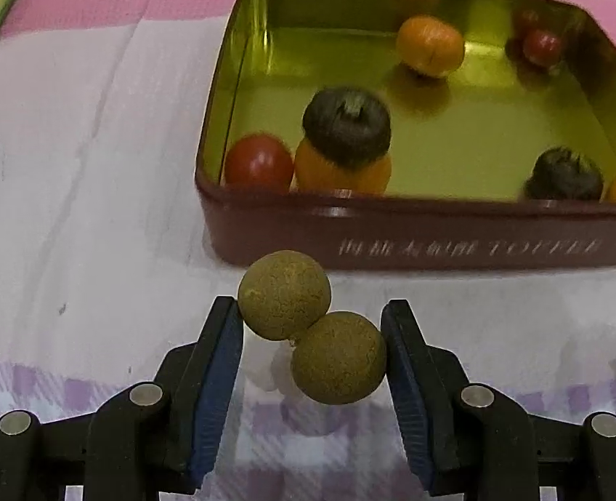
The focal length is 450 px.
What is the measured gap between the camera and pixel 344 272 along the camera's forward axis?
0.19 meters

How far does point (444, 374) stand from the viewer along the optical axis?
9.1cm

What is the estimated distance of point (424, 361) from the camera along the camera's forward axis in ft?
0.31

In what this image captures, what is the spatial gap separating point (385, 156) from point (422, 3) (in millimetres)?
141

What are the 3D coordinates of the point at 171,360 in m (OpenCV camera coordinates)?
(-0.030, 0.025, 0.096)

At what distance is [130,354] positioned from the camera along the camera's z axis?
0.17m

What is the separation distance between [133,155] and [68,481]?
0.18 meters

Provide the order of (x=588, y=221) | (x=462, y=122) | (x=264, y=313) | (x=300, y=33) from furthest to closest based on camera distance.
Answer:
(x=300, y=33) > (x=462, y=122) > (x=588, y=221) > (x=264, y=313)

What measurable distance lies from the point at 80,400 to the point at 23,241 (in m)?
0.09

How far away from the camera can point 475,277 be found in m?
0.19

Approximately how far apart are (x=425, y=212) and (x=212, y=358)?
9.1cm

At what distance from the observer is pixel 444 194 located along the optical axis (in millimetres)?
210

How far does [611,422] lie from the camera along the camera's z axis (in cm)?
6.7

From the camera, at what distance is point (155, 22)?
0.28 meters

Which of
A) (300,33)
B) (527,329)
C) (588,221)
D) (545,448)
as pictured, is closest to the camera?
(545,448)

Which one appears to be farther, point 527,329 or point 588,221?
point 527,329

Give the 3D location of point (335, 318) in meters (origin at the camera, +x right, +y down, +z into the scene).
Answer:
(0.007, 0.018, 0.115)

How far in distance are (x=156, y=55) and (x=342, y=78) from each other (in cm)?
12.2

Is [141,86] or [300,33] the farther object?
[300,33]

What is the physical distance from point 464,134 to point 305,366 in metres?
0.18

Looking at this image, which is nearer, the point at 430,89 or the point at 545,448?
the point at 545,448

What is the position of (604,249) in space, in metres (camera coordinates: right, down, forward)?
(0.137, 0.003, 0.176)

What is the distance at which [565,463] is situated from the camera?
0.07 meters
